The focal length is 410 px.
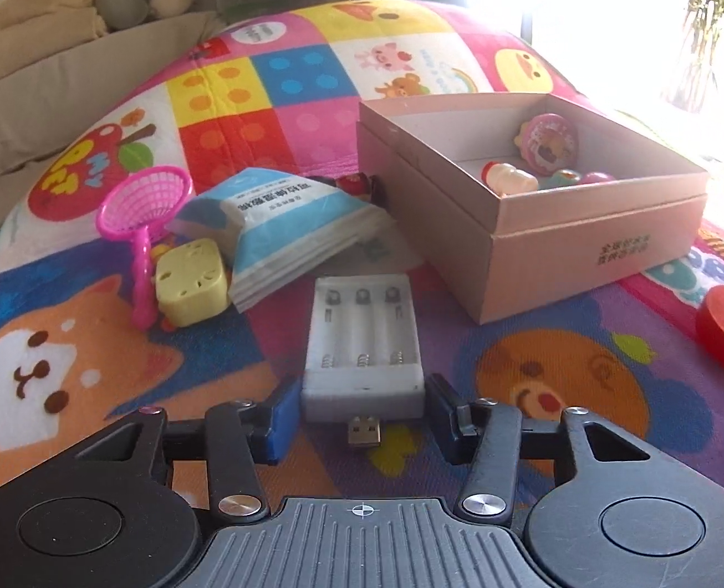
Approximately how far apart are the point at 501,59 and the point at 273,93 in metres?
0.34

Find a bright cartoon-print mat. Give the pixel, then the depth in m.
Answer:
[260, 102], 0.375 m

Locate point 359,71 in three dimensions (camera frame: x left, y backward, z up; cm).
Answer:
(0.3, -42.3, 25.2)

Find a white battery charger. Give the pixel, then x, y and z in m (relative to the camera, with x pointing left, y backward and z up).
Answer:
[363, 340], at (-0.001, -0.152, -0.017)

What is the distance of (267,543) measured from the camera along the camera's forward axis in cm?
5.3

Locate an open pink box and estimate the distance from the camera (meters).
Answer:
[571, 246], 0.183 meters

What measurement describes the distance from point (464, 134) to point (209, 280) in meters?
0.25

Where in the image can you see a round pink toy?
(549, 141)

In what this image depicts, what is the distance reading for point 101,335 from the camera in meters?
0.20

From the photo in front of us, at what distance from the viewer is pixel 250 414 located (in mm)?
103

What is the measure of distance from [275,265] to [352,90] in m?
0.29

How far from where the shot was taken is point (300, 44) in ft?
1.39

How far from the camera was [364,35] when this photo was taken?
0.45m

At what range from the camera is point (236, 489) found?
0.219ft

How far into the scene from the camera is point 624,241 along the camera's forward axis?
192mm

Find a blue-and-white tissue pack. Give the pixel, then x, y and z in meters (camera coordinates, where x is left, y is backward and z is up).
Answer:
(277, 229), at (0.043, -0.205, 0.032)

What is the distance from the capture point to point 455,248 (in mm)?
198

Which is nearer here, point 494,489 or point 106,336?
point 494,489

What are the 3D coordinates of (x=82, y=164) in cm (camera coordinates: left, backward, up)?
(25.8, -30.5, 11.8)

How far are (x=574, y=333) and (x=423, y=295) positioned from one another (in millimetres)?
82

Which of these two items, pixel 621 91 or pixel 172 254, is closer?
pixel 172 254

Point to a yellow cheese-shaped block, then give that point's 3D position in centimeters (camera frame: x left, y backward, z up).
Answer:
(191,282), at (8.4, -19.3, 0.5)

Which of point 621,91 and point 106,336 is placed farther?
point 621,91
